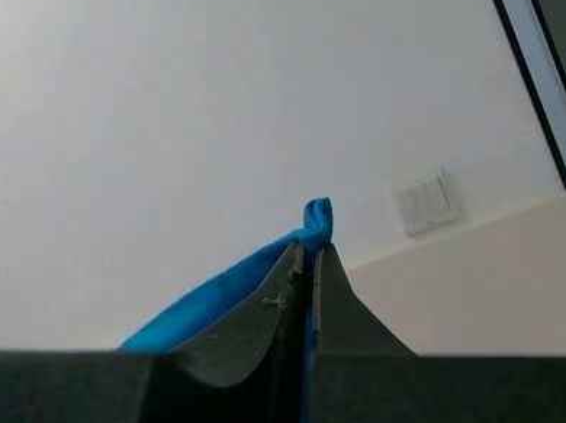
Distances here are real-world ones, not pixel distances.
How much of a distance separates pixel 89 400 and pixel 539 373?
2.6 cm

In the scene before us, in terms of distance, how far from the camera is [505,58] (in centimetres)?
75.5

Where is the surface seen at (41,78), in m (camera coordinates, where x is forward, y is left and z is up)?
(0.964, 0.397, 0.220)

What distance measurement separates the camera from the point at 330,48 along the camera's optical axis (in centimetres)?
82.3

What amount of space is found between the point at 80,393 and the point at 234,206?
2.906ft

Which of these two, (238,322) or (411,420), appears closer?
(411,420)

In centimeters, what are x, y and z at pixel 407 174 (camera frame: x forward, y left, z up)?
(82.8, -18.4, 5.5)

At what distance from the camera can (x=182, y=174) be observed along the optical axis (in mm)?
931

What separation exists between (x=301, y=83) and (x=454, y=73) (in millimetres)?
226

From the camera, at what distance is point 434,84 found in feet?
2.593

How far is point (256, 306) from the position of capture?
101mm

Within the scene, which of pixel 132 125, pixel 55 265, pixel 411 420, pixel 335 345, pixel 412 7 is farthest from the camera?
pixel 55 265

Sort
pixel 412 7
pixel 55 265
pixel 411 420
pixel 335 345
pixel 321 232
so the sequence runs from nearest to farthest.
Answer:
pixel 411 420, pixel 335 345, pixel 321 232, pixel 412 7, pixel 55 265

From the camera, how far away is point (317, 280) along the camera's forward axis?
11.4 cm

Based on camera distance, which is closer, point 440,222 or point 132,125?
point 440,222

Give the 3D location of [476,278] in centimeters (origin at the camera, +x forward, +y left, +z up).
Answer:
(80.3, -27.9, -9.7)

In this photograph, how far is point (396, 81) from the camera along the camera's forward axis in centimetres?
80.5

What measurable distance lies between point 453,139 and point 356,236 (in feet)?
0.678

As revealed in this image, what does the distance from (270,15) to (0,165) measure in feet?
1.785

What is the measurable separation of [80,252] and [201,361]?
0.997m

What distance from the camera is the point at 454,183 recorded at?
811 millimetres

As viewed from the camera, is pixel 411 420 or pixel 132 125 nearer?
pixel 411 420

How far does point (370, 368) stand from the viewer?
0.110 ft
